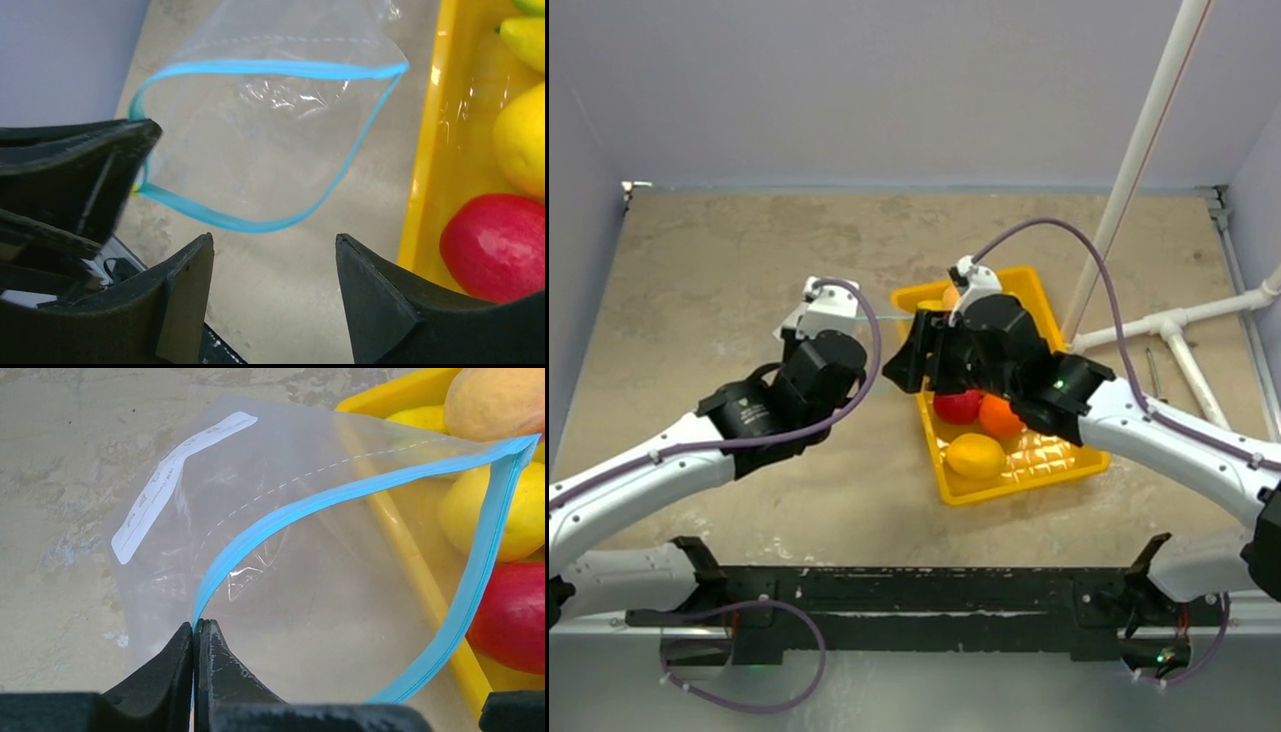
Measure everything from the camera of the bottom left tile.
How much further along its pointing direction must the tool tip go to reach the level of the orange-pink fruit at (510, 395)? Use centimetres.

Approximately 16.1 centimetres.

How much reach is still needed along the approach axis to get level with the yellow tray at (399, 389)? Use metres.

0.230 metres forward.

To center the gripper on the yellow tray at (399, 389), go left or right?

That's right.

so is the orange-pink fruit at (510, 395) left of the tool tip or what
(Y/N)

N

